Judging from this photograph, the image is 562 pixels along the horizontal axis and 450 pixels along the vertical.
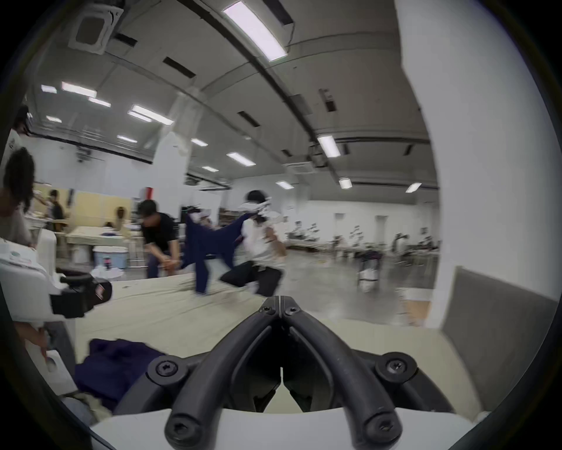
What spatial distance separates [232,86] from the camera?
3973 millimetres

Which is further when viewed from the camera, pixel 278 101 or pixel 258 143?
pixel 258 143

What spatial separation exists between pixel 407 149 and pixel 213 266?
30.221 feet

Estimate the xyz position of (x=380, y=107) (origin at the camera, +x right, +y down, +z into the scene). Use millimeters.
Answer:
(3375, -3967, 4035)

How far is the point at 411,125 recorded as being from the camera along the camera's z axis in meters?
4.202

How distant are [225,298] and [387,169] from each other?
10474 mm

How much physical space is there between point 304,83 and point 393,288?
5.870 metres

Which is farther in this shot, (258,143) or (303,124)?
(258,143)

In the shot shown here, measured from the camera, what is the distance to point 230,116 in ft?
18.715

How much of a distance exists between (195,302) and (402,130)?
7.752 m

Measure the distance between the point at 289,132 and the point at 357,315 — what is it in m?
7.204

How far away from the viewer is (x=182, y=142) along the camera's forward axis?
13.015 ft

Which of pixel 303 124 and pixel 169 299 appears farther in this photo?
pixel 303 124

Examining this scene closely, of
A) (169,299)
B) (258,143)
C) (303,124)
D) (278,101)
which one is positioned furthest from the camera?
(258,143)

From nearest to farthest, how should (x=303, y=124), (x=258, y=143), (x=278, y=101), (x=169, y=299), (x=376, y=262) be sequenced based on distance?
(x=169, y=299) → (x=376, y=262) → (x=303, y=124) → (x=278, y=101) → (x=258, y=143)

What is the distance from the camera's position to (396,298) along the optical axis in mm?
2179

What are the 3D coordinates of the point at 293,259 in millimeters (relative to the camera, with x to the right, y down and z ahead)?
(425, 1166, 5607)

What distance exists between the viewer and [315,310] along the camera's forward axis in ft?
6.333

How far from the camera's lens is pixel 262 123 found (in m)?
6.147

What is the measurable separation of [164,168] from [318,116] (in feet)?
18.090

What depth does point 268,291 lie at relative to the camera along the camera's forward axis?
4.019ft

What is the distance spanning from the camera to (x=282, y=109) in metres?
5.186

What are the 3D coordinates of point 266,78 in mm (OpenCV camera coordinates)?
(-262, -2647, 2243)
